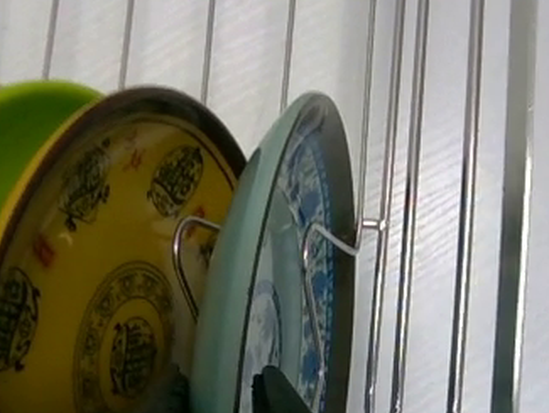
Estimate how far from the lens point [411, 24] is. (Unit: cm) 27.1 centimetres.
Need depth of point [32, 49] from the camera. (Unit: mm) 263 millimetres.
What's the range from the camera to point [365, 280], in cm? 25.1 centimetres.
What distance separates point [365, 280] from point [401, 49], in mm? 90 millimetres.
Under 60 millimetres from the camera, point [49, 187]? No.
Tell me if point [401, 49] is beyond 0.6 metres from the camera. No.
